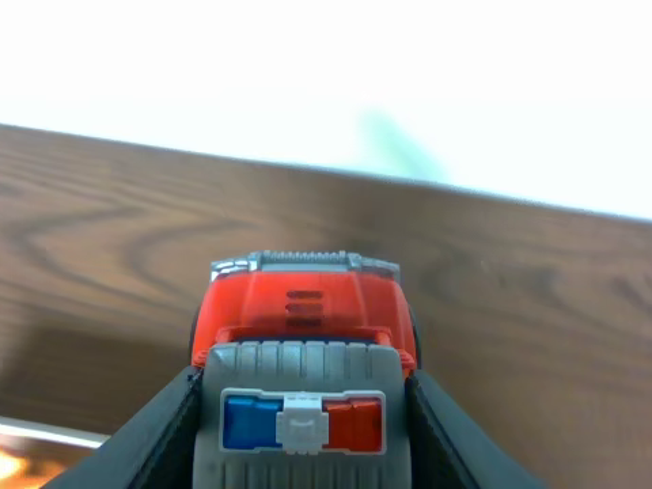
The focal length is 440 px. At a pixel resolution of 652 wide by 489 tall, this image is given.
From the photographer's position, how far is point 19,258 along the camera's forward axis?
33.5 cm

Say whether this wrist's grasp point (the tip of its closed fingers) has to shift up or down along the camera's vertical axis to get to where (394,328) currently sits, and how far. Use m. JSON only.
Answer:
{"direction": "up", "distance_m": 0.017}

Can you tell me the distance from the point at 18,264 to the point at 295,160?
24.2 cm

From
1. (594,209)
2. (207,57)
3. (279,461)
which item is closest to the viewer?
(279,461)

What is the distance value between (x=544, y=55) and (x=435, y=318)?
0.653 feet

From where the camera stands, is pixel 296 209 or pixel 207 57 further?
pixel 296 209

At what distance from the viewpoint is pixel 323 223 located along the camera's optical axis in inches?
14.94

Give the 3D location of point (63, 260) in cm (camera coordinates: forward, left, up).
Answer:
(33.9, 21.0, -1.2)

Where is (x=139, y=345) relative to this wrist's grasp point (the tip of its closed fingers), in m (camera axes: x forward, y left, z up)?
(0.224, 0.133, -0.041)

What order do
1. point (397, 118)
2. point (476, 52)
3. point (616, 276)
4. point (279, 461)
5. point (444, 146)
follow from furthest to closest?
1. point (616, 276)
2. point (444, 146)
3. point (397, 118)
4. point (476, 52)
5. point (279, 461)

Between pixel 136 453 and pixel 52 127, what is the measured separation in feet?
1.36

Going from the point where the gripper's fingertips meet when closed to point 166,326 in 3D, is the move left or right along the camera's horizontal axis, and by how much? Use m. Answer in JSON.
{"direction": "left", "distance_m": 0.116}

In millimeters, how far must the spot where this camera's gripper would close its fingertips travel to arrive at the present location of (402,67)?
254

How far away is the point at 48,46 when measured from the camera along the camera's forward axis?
300 millimetres

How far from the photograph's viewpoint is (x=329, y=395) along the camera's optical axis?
0.08m

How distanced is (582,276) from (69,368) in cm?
41.8

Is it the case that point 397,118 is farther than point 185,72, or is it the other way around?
point 397,118

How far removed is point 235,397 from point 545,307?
1.171ft

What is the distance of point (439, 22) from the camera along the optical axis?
25.8 cm

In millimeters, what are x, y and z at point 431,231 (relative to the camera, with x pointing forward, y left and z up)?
(389, -91, 11)

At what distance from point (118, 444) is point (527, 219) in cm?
40.9

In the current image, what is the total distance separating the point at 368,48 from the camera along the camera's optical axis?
0.918 ft

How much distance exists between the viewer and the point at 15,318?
1.040ft

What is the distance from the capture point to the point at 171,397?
7.5 cm

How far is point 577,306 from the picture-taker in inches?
14.88

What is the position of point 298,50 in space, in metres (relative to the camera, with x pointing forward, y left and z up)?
(0.286, 0.018, 0.127)

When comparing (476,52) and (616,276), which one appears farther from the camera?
(616,276)
